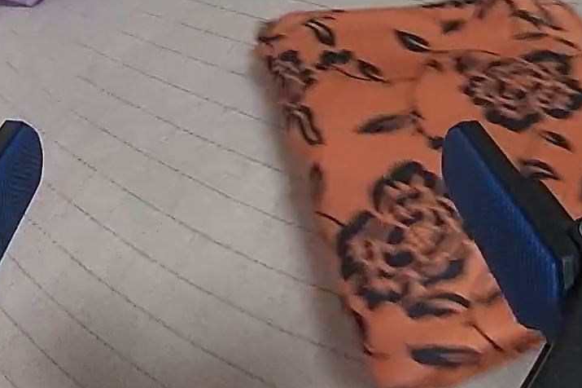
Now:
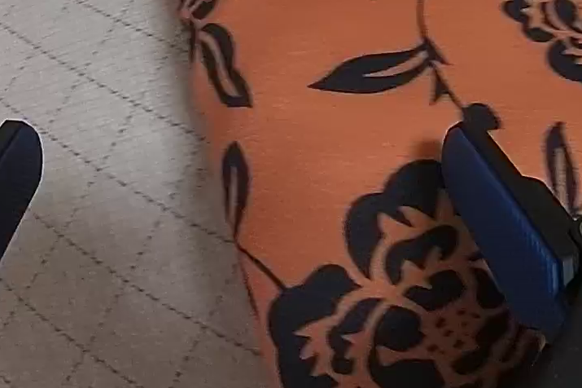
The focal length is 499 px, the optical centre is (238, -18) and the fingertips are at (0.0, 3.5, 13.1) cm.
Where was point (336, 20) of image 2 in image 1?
[367, 100]
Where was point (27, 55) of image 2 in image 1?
[171, 133]
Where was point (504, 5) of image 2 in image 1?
[463, 87]
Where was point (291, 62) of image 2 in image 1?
[345, 123]
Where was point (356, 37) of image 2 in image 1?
[378, 107]
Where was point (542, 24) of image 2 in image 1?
[484, 96]
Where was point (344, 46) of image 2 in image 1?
[372, 112]
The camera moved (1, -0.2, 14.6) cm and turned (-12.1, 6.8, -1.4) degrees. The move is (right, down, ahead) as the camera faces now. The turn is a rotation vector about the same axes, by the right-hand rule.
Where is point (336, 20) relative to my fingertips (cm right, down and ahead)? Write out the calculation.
Match in image 1: (367, 100)
Lens distortion: too large to triangulate
Depth by eye ≈ 15.1 cm
Right of the camera = (x − centre x) × depth ÷ focal length = (336 − 238) × 15.1 ÷ 499 = 3.0 cm
Down from the camera = (y − centre y) × depth ÷ focal length = (20 − (-18)) × 15.1 ÷ 499 = 1.1 cm
From the fingertips = (right, down, depth) − fingertips = (3.0, 1.1, 15.1) − (0.0, 3.5, 13.1) = (3.0, -2.4, 2.0) cm
Would closing now pinch that exact spot? no
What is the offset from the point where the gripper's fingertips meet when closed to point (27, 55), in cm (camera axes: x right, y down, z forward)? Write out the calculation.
Match in image 1: (171, 133)
Lens distortion: too large to triangulate
Depth by eye ≈ 23.7 cm
Right of the camera ≈ -10.8 cm
Down from the camera ≈ 3.8 cm
From the fingertips = (right, down, depth) − fingertips = (-10.8, 3.8, 23.7) − (0.0, 3.5, 13.1) = (-10.8, 0.3, 10.6) cm
Would closing now pinch that exact spot? no
